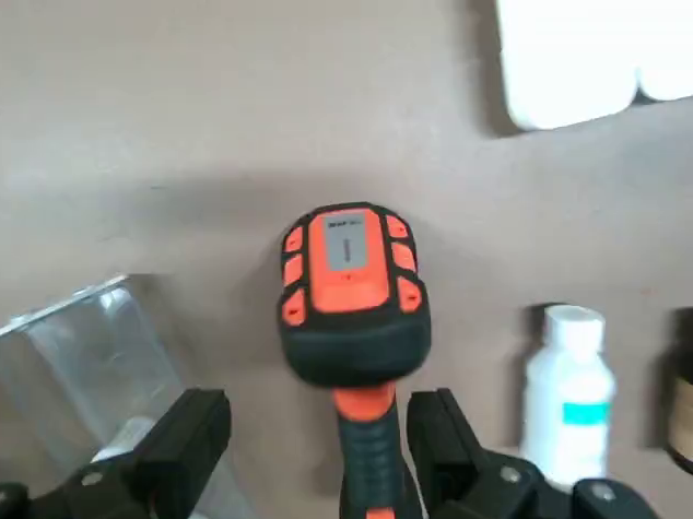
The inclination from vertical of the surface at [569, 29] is 79°.
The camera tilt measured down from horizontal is 76°.
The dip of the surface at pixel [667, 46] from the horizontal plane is 13°.
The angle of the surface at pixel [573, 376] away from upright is 55°.
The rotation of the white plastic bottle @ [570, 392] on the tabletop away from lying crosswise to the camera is 89°.
